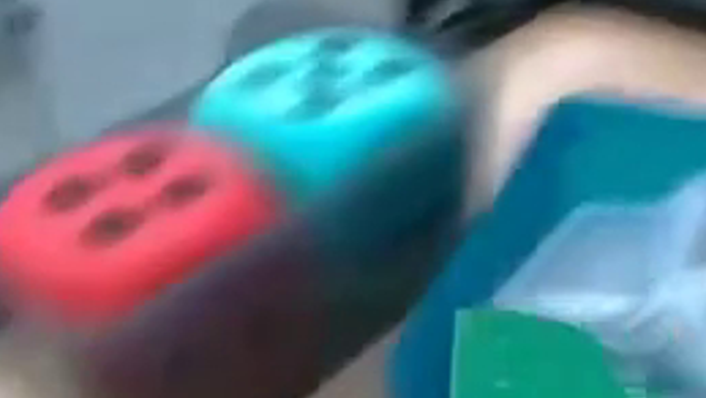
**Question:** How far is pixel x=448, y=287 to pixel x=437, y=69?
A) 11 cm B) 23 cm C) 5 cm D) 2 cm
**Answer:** A

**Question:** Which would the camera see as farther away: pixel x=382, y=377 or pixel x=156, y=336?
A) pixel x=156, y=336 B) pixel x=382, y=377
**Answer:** B

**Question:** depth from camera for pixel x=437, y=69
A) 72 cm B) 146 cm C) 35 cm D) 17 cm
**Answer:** C

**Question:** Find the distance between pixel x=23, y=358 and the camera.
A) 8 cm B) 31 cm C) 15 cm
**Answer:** B

